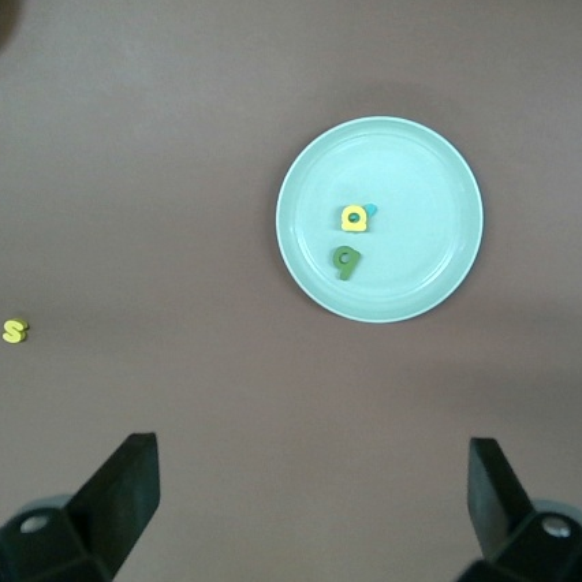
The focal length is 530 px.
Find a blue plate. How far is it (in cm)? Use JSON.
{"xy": [391, 164], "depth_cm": 51.7}
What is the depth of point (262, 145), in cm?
52.4
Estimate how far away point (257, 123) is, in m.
0.521
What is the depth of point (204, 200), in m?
0.533
